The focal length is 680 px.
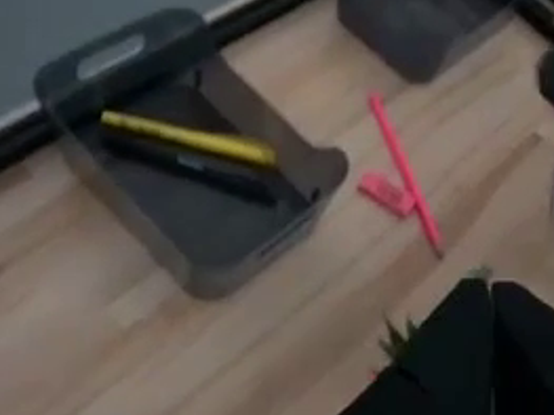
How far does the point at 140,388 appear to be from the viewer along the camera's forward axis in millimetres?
493

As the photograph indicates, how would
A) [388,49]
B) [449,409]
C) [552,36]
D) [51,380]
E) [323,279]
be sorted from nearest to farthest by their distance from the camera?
1. [449,409]
2. [51,380]
3. [323,279]
4. [388,49]
5. [552,36]

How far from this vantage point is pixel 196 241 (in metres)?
0.548

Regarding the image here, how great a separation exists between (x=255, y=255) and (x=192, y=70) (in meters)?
0.205

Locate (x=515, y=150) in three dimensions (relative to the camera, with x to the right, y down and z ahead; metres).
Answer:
(0.228, -0.055, 0.629)

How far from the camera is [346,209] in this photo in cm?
57.7

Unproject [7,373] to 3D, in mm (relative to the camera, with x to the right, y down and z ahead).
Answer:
(-169, 108, 491)

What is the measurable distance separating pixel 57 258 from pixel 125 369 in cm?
9.7

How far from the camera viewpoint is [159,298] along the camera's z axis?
0.525 meters

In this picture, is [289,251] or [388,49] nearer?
[289,251]

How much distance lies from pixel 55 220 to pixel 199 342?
0.140 metres

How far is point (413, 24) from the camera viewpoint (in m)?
0.606

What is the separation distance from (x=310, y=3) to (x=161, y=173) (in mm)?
242

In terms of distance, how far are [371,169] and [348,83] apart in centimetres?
9.6

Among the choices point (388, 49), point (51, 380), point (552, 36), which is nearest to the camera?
point (51, 380)

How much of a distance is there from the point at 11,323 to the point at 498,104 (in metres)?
0.455

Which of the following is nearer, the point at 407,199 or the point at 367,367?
the point at 367,367

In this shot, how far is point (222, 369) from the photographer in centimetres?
50.4

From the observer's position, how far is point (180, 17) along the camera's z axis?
555 millimetres

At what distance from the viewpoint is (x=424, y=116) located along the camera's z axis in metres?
0.634

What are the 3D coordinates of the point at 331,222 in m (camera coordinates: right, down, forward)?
(0.046, 0.012, 0.570)

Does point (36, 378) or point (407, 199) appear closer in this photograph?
point (36, 378)

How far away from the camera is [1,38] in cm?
164.1
